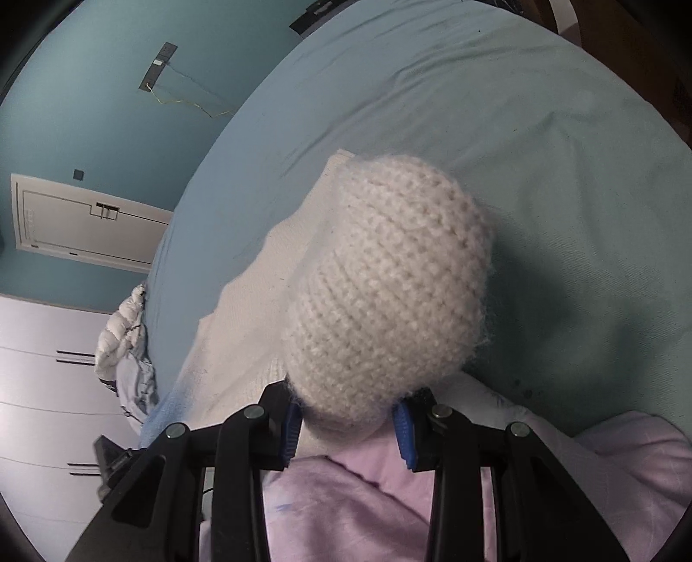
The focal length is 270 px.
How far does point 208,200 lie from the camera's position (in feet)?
2.096

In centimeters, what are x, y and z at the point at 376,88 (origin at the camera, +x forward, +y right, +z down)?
(33.2, 4.7, -32.7)

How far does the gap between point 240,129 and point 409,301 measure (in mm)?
794

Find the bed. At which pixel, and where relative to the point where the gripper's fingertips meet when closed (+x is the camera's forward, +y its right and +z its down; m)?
(519, 108), offset (0.073, 0.197, -0.248)

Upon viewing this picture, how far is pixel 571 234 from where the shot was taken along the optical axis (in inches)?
6.88

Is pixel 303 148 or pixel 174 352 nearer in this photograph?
pixel 303 148

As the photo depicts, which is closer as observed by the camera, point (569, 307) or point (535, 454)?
point (535, 454)

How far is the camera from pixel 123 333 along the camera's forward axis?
3.124ft

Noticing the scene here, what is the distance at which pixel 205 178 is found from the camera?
714mm

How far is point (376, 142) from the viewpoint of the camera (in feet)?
1.038

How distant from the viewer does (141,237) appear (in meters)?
1.822

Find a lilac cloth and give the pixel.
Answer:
(368, 510)

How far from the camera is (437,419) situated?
0.077 metres

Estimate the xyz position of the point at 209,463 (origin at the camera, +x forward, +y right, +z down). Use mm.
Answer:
(65, -45, 56)

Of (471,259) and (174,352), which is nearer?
(471,259)

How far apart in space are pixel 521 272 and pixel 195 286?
2.240 feet

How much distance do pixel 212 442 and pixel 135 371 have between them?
117.1 centimetres

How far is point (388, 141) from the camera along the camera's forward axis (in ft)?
1.004

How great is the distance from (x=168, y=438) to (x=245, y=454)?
0.030 metres
